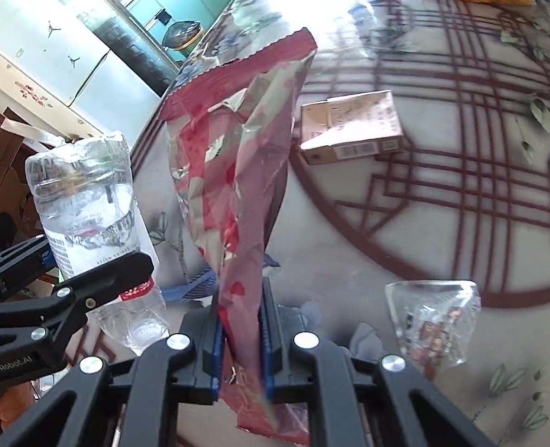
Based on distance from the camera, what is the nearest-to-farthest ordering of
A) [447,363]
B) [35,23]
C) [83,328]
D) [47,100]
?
[447,363]
[83,328]
[35,23]
[47,100]

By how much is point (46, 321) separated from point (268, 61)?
13.5 centimetres

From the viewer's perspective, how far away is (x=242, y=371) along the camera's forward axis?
94 millimetres

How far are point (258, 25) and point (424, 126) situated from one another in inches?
13.42

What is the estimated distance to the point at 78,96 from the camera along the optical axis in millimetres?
1254

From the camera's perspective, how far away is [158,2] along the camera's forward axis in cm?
154.7

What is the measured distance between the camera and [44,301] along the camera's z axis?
0.302 feet

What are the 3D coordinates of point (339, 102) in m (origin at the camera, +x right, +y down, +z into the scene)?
(0.061, -0.107, 0.237)

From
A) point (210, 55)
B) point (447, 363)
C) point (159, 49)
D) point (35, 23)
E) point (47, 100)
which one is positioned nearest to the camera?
point (447, 363)

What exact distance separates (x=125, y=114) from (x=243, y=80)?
1.88 metres

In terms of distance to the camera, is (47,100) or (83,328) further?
(47,100)

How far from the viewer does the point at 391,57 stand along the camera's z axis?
0.26m

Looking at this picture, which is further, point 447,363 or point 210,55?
point 210,55

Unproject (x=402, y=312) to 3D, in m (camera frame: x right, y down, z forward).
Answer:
(0.090, 0.061, 0.178)

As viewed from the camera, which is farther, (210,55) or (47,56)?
(47,56)

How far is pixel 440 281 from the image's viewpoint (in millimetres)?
169

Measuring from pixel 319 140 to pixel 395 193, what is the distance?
0.250 ft

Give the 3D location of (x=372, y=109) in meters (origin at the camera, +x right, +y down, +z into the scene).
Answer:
(0.086, -0.096, 0.222)

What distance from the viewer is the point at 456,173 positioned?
0.20 metres

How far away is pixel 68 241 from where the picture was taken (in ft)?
0.36

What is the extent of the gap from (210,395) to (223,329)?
26 mm

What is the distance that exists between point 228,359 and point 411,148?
0.706ft

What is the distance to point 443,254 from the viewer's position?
180 mm
